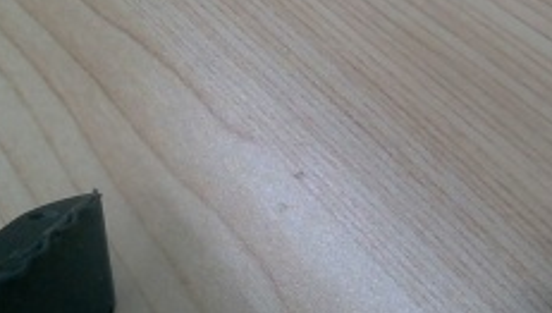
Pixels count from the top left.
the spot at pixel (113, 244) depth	10 cm
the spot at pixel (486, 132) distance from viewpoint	11 cm
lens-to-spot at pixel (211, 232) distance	10 cm
